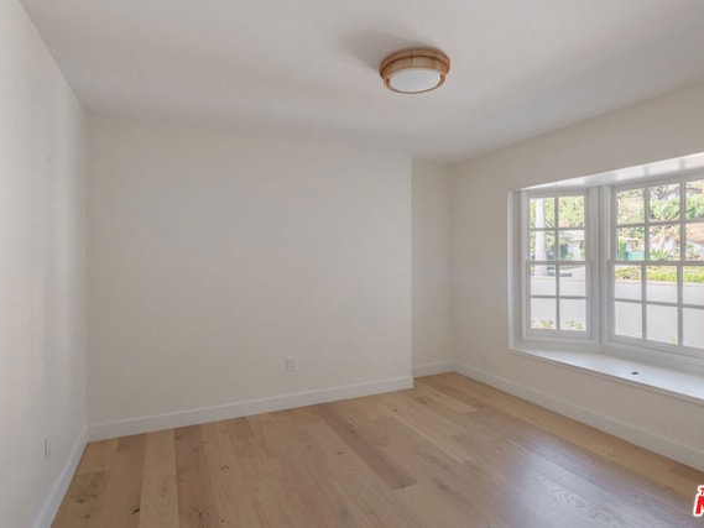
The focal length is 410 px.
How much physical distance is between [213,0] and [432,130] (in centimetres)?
222

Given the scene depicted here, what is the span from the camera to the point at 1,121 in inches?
63.4

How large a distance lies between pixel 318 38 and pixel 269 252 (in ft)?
6.58

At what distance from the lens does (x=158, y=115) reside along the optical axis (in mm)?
3160

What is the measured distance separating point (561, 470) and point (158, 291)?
10.5ft

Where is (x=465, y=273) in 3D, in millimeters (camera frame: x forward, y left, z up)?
(4701, -1325, -114)

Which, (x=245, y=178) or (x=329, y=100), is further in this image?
(x=245, y=178)

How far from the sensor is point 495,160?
4252 mm

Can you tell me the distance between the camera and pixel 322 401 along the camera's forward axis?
389 centimetres

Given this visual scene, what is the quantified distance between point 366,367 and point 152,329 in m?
2.02

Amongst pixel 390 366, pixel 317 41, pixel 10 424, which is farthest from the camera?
pixel 390 366

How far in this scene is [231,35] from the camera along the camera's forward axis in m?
2.05

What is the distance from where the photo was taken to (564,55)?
7.34ft

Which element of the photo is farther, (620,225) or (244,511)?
(620,225)

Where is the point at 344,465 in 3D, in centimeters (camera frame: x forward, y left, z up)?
(271, 5, -135)

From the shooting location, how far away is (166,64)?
93.2 inches

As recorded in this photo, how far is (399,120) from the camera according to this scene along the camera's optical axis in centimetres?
332

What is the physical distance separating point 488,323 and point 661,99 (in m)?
2.50

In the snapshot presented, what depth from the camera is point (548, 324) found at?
13.5 feet

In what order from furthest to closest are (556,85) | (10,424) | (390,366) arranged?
(390,366)
(556,85)
(10,424)

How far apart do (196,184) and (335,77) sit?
5.18 feet

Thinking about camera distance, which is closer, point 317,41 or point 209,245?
point 317,41

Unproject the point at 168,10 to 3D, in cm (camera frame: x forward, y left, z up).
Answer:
(186, 83, 115)
